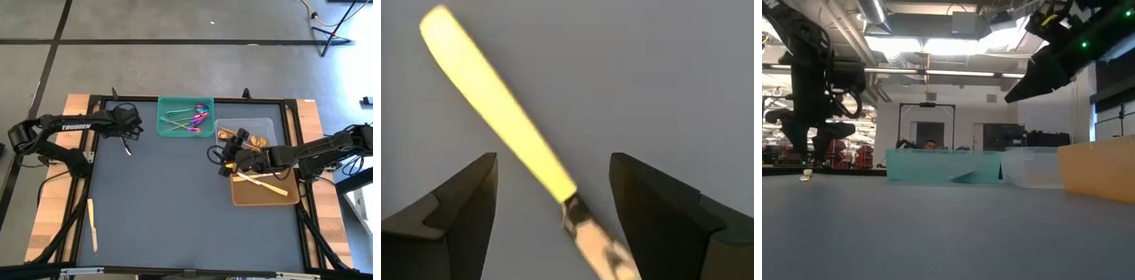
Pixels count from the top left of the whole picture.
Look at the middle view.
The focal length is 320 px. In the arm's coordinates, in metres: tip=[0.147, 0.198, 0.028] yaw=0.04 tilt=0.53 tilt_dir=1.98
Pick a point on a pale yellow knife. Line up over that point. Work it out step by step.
Pale yellow knife: at (492, 102)
Going straight down, the gripper lands at: (563, 163)
Gap right in the image ≈ -0.033 m
Gap up in the image ≈ 0.028 m
Image right, in the arm's axes = (cos(yaw), sin(yaw)) = (cos(0.04), sin(0.04)) = (0.999, 0.040)
Image up, in the arm's axes = (-sin(yaw), cos(yaw)) = (-0.040, 0.999)
Move = gap right * image right + gap up * image up = -0.033 * (0.999, 0.040) + 0.028 * (-0.040, 0.999) = (-0.034, 0.027) m
Goal = tip + move = (0.147, 0.198) + (-0.034, 0.027) = (0.113, 0.225) m
Distance to move = sqrt((-0.034)^2 + 0.027^2) = 0.043 m
Already lined up (within 0.02 m)? 0.043 >= 0.02, so no
